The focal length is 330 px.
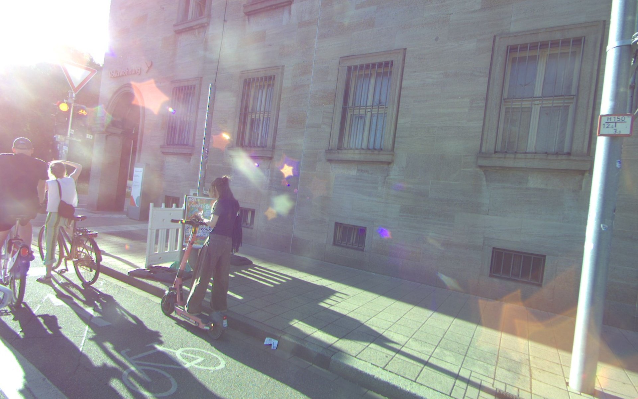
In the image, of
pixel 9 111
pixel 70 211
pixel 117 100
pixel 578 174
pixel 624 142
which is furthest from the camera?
pixel 9 111

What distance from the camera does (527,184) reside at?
19.2 feet

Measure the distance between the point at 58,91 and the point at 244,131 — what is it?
36883 mm

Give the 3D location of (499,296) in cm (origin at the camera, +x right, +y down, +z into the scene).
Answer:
(324, 152, 593)

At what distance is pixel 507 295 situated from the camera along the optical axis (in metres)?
5.87

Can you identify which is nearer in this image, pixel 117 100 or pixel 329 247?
pixel 329 247

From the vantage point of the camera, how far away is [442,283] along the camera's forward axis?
641 centimetres

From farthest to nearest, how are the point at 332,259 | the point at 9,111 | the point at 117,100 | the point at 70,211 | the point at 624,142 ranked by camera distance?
1. the point at 9,111
2. the point at 117,100
3. the point at 332,259
4. the point at 70,211
5. the point at 624,142

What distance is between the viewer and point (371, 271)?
7.21m

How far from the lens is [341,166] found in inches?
305

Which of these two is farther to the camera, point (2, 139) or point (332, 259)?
point (2, 139)

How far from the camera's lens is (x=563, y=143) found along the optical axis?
19.2 ft

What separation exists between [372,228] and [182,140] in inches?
303

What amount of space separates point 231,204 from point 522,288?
5154mm

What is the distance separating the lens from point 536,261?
5849 millimetres

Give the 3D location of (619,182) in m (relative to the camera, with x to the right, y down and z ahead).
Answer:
(2.79, -0.23, 3.06)

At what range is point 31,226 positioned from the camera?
165 inches

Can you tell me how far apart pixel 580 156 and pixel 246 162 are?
7.53 m

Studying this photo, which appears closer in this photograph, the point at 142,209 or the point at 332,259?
the point at 332,259

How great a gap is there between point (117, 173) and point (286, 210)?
975 centimetres

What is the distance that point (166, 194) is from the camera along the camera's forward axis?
11227 mm

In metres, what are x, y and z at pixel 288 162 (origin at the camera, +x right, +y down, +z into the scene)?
(-0.83, -1.16, 8.61)

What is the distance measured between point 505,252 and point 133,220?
448 inches
